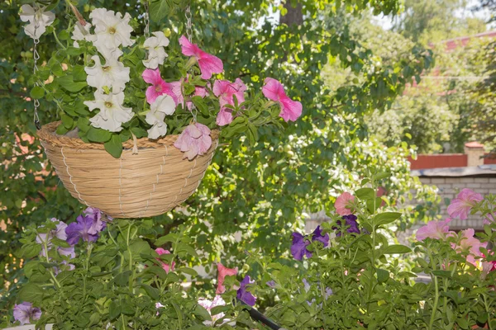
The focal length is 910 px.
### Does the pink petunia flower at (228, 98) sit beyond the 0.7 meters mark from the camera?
yes

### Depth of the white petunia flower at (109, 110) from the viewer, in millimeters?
1401

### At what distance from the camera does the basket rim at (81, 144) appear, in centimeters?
142.5

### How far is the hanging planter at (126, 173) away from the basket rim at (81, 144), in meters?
0.083

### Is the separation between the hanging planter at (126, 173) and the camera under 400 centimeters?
yes

